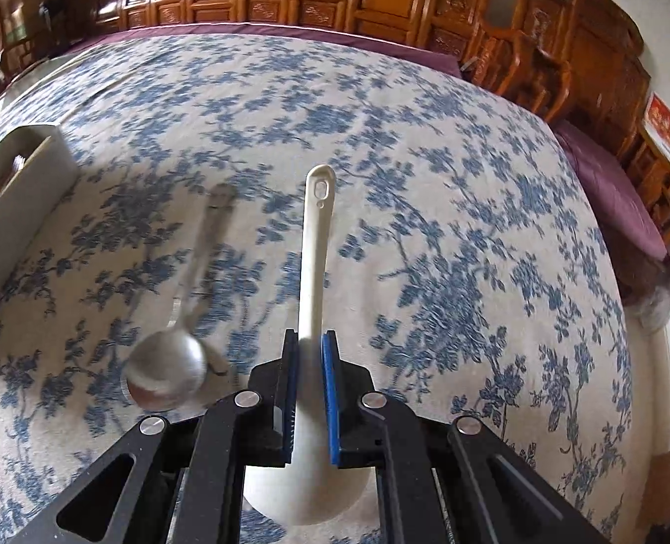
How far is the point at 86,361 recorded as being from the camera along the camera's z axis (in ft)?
0.416

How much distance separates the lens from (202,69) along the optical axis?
0.326m

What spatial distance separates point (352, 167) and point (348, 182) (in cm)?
1.9

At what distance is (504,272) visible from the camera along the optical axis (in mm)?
206

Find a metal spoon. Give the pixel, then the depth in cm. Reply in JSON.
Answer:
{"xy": [170, 367], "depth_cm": 13.5}

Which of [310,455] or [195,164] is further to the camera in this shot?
[195,164]

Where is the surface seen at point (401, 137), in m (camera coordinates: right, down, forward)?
(0.068, -0.132, 0.278)

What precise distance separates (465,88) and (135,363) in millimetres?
554

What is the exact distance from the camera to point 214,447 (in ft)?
0.194

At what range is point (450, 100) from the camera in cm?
36.0

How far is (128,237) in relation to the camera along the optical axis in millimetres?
174

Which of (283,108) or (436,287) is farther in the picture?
(283,108)

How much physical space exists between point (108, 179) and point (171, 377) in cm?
18.6

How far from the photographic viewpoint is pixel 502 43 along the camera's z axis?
493 millimetres

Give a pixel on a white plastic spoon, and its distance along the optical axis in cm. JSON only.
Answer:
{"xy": [318, 239], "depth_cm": 14.3}

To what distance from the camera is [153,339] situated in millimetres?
142

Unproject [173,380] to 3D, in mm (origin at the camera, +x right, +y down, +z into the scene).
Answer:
(-79, 55, 129)

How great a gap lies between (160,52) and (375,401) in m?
0.607

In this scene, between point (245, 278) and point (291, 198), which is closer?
point (245, 278)
